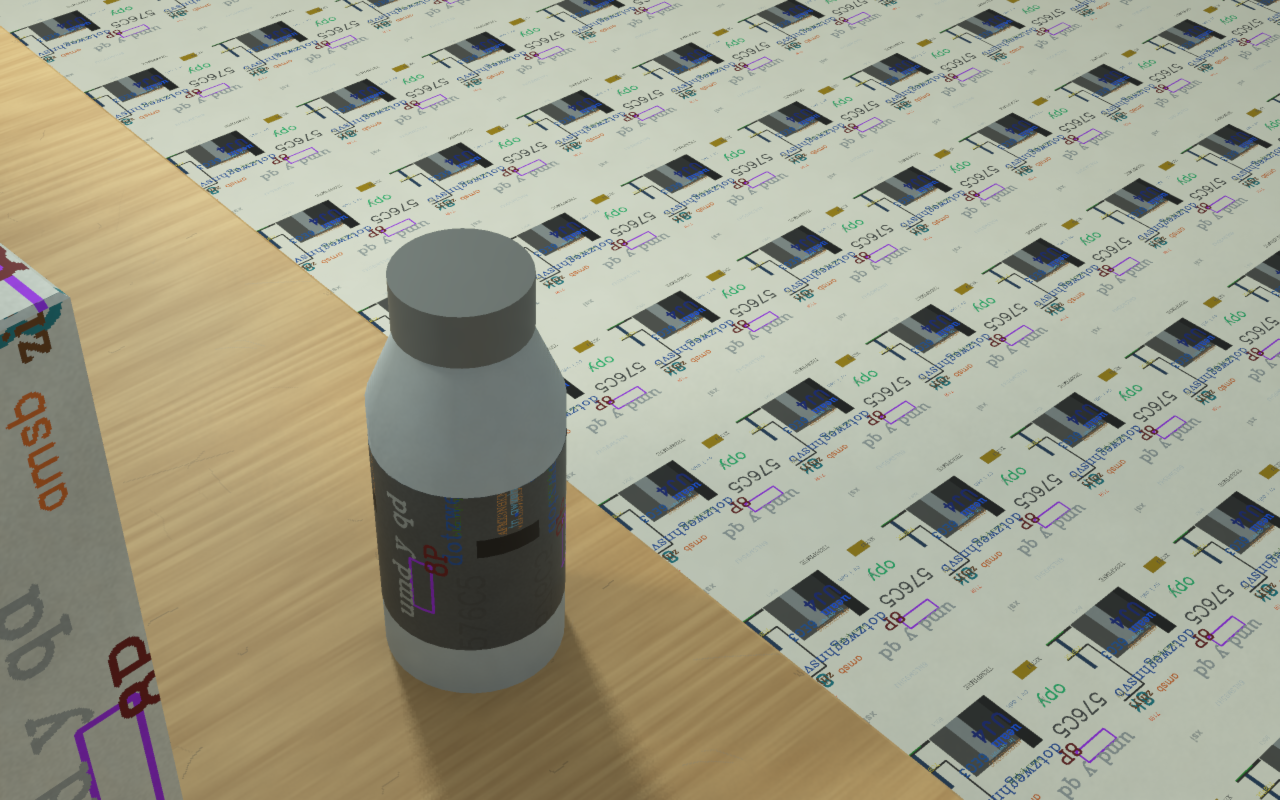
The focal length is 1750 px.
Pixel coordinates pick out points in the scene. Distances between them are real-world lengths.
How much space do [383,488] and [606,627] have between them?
7.6 centimetres

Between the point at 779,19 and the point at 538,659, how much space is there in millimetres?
1588

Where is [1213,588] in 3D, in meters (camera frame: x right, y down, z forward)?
(0.420, 0.138, 1.281)

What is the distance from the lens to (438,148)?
5.554 ft

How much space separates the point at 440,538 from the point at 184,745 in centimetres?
7.8

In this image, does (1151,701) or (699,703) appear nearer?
(699,703)

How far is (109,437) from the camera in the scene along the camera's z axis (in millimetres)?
465

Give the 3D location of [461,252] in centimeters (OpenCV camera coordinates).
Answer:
(-3.6, -3.0, 35.6)

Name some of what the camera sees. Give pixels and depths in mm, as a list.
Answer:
- bottle [468,465]: 357 mm

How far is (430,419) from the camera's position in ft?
1.161

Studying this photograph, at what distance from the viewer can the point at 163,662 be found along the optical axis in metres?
0.407

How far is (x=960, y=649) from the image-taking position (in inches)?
48.34

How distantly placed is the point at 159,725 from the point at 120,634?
22 millimetres

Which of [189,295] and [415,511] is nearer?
[415,511]

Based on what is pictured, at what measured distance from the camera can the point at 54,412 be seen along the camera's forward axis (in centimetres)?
20.7

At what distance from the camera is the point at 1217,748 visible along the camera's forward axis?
1169 millimetres

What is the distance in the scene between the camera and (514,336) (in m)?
0.349

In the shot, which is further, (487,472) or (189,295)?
(189,295)
